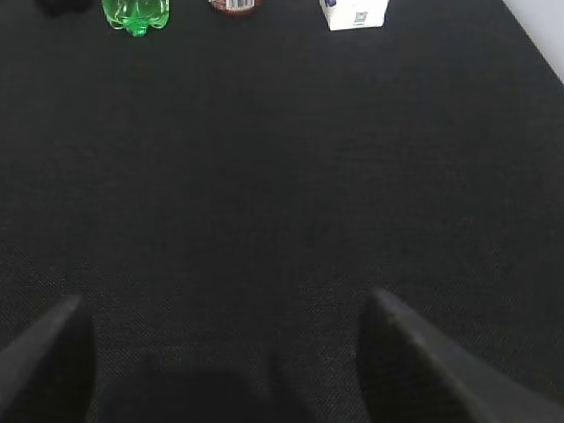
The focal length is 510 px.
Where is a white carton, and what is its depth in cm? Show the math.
Position in the image: (356, 10)
Edge pixels: (323, 13), (385, 13)
Span in the image = 385 - 323 = 62 px
Physical span ≈ 5.4 cm
Distance from the camera = focal length · physical span / span in the image = 510 · 5.4 / 62 = 44.4 cm
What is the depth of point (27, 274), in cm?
30.7
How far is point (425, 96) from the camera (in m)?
0.398
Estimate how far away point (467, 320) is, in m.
0.285
